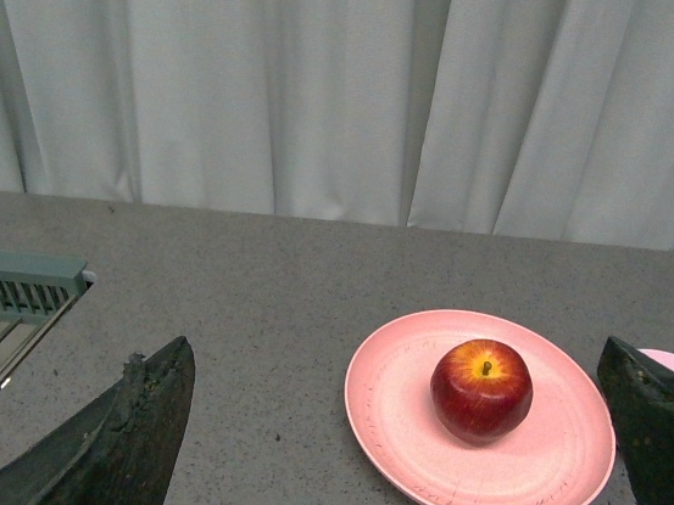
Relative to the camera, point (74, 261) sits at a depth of 63.0 centimeters.
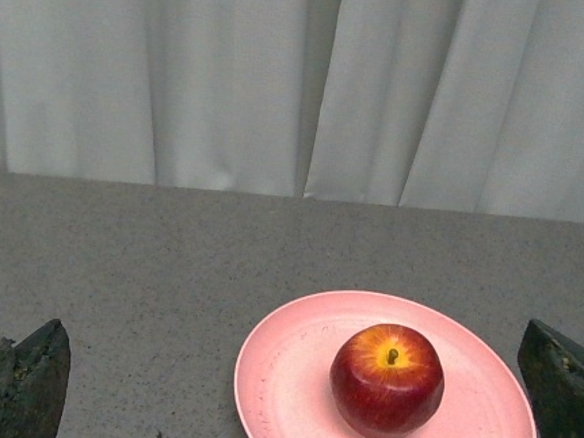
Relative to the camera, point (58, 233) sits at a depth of 61.2 centimeters.
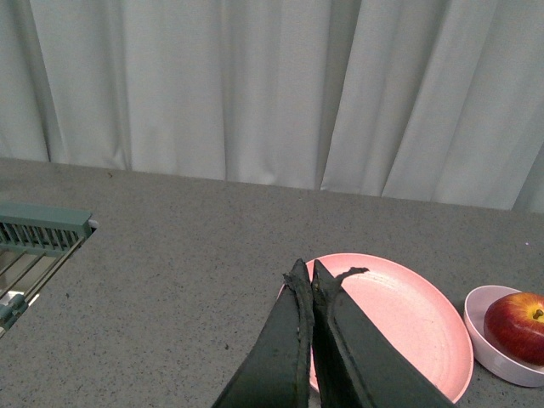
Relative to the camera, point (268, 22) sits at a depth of 55.3 centimeters.
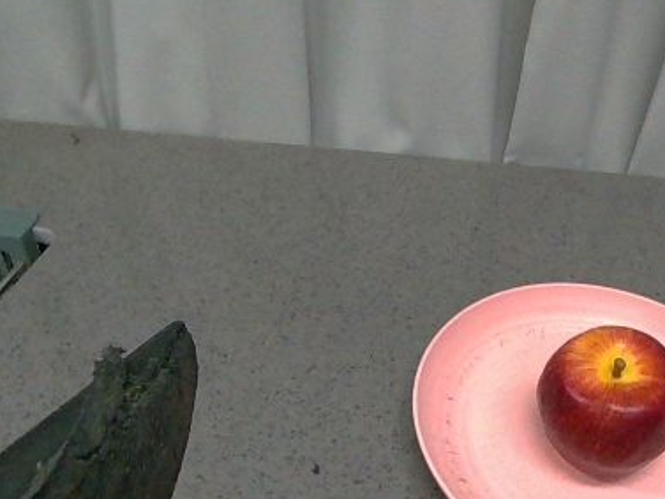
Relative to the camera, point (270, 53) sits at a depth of 69.6 centimeters.
